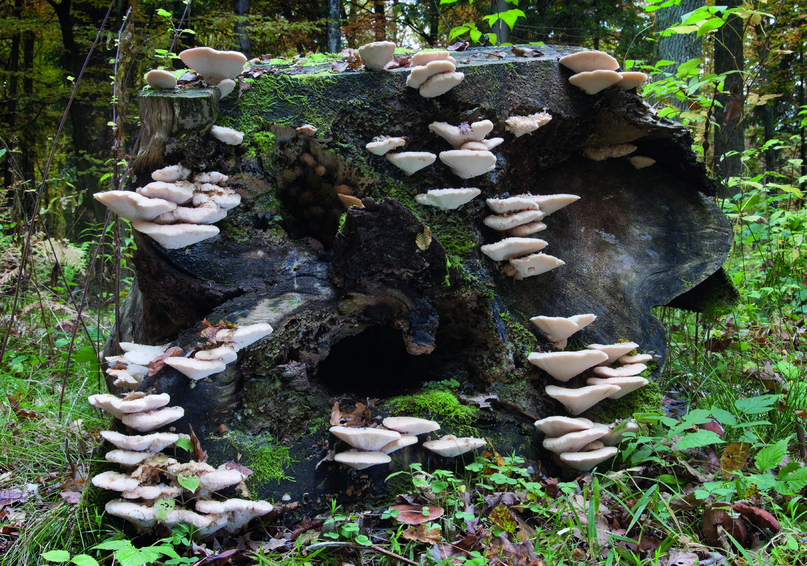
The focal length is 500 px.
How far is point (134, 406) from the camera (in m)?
2.211
